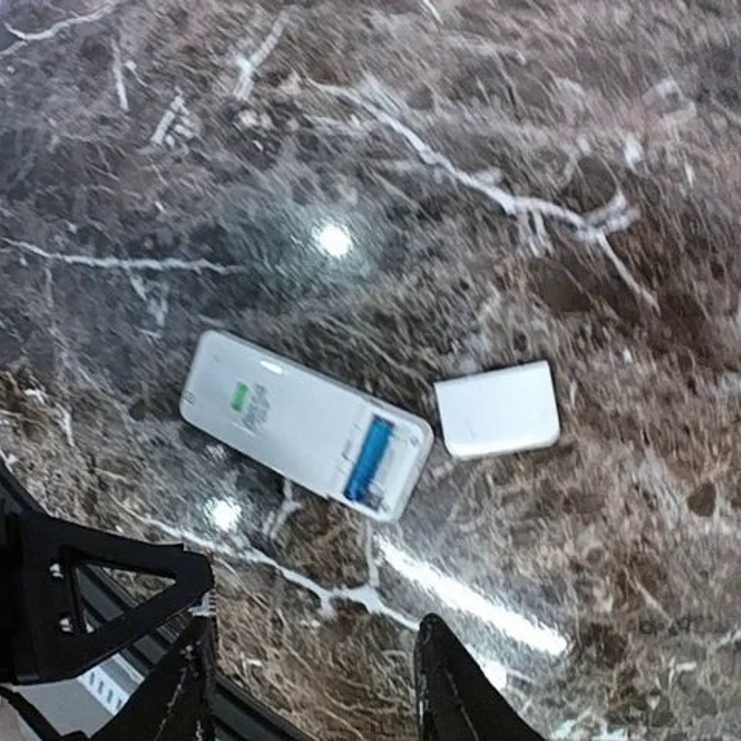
How far the fingers are from the blue battery at (380, 431)?
(A) 74.9 cm (B) 45.0 cm (C) 27.0 cm (D) 16.2 cm
(D)

